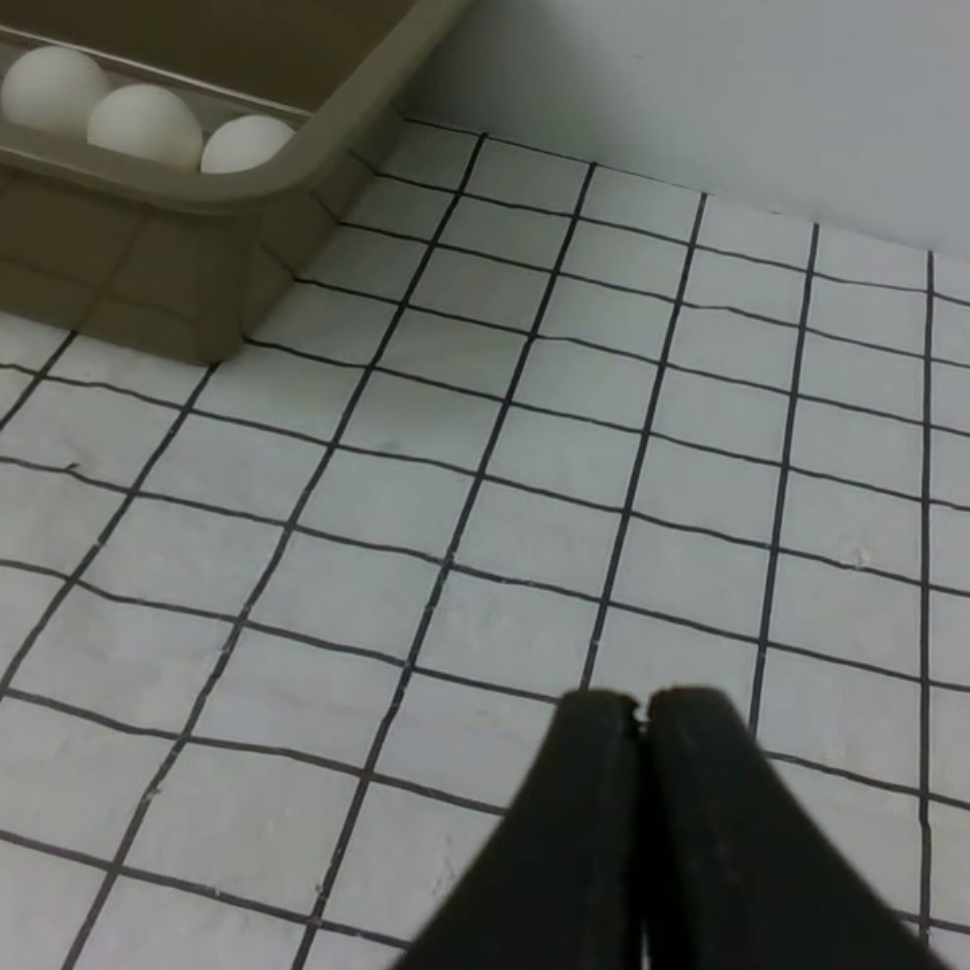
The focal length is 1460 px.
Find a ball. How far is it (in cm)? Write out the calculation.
Pixel: (57, 84)
Edges: (5, 78), (101, 100)
Apparent span = √((101 − 5)² + (100 − 78)²) = 98 px
True span ≈ 3.4 cm
Depth = focal length × true span / apparent span = 1460 × 3.4 / 98 = 50.7 cm
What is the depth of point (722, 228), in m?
0.593
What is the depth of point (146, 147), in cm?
51.6
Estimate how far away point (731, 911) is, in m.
0.082
